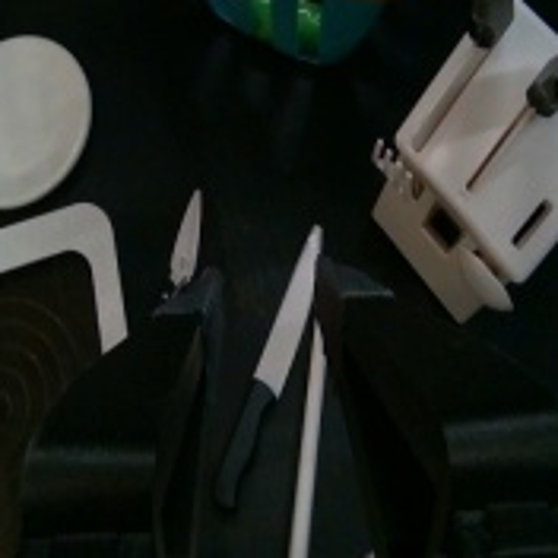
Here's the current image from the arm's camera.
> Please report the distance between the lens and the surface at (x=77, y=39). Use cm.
33.2 cm.
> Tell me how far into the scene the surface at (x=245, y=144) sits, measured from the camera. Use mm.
321 mm.
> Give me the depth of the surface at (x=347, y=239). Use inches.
12.2 in.
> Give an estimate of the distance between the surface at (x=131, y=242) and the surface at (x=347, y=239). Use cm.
13.2 cm.
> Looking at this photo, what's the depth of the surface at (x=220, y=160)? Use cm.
31.6 cm.
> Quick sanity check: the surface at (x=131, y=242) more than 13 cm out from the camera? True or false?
True.
